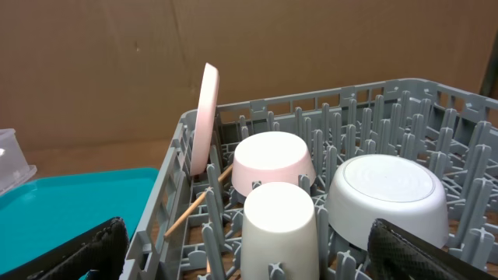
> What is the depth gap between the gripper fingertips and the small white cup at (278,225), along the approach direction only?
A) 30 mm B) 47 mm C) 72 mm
C) 72 mm
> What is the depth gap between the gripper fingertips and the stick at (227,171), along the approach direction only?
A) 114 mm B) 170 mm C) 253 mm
C) 253 mm
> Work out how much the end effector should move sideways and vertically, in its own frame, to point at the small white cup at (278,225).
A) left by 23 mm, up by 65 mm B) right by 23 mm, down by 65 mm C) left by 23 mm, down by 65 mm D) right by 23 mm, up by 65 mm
B) right by 23 mm, down by 65 mm
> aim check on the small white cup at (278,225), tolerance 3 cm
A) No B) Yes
A) No
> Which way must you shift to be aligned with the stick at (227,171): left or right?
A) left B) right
A) left
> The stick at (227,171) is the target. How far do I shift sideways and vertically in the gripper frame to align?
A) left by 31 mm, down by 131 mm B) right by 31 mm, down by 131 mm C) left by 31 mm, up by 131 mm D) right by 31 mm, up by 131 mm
A) left by 31 mm, down by 131 mm
